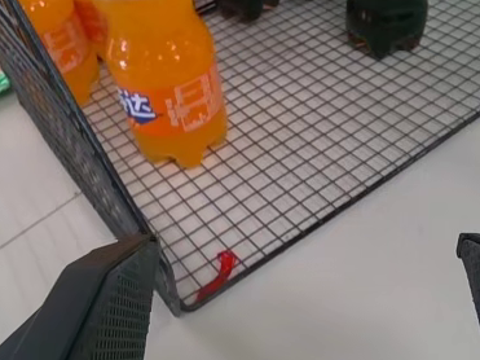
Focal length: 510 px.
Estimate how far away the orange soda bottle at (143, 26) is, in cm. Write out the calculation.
Real span ≈ 4.9 cm
Edges: (107, 36), (196, 14)
Apparent span = sqrt((196 - 107)^2 + (36 - 14)^2) = 92 px
Depth = focal length * real span / apparent span = 510 * 4.9 / 92 = 27.2 cm
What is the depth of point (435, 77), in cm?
36.1
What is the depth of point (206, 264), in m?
0.27
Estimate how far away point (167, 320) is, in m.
0.25
